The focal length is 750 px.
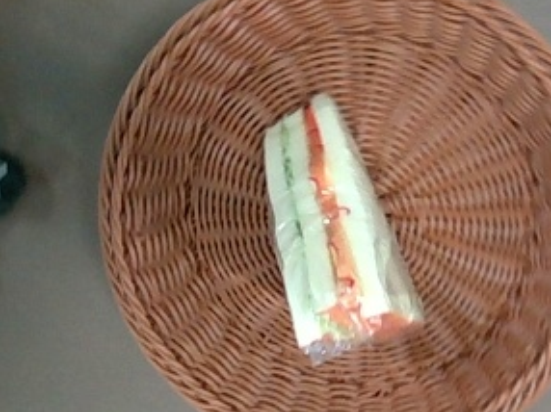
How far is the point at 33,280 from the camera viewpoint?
21.06 inches

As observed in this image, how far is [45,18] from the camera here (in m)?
0.507

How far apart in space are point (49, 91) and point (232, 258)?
6.30 inches

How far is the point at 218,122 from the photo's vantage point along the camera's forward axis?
0.475 m

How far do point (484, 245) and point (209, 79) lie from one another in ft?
0.630

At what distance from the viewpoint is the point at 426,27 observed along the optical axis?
1.389ft

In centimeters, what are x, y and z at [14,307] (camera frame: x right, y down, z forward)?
(-17.4, 7.0, 54.1)

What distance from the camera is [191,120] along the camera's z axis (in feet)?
1.540

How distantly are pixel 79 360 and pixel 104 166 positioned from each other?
0.158 meters

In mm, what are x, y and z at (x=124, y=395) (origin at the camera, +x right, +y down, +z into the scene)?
(-101, 131, 533)

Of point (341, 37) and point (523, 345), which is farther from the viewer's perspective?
point (341, 37)

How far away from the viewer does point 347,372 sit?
1.565 ft

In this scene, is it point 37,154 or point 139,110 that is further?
point 37,154

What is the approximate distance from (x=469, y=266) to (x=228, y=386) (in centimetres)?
16.6

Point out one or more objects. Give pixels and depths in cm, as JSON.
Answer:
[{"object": "sandwich", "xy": [336, 241], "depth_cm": 37.4}, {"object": "basket", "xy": [526, 151], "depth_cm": 43.4}]

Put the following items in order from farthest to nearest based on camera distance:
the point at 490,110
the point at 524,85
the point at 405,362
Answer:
the point at 405,362 → the point at 490,110 → the point at 524,85

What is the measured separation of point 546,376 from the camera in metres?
0.403

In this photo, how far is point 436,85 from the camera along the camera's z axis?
1.441 ft
